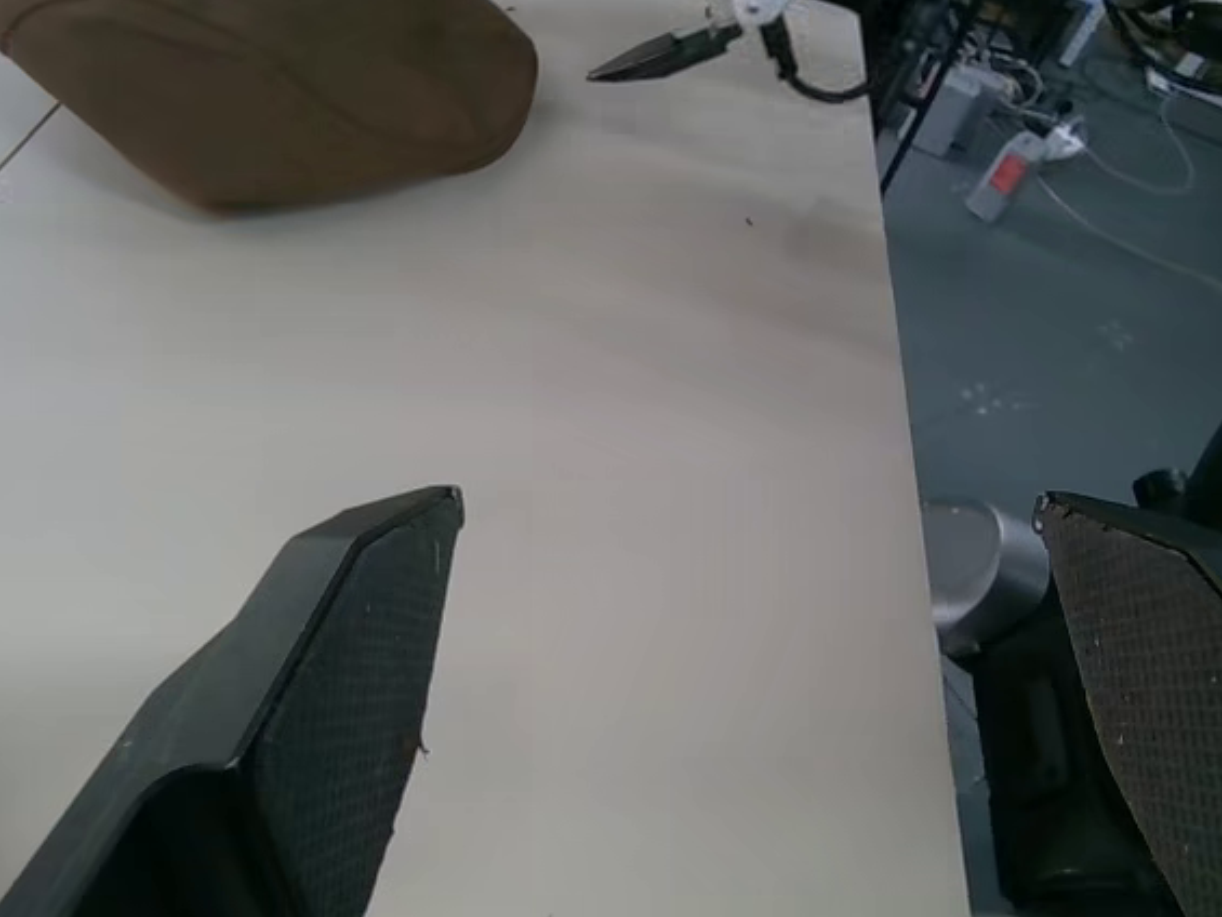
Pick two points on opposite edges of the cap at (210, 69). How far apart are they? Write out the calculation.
Real size ≈ 22.3 cm
Edges: (22, 69), (537, 69)
Apparent size = 537 − 22 = 515 px
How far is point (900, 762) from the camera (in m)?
0.290
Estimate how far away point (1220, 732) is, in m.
0.071
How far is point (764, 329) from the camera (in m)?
0.403
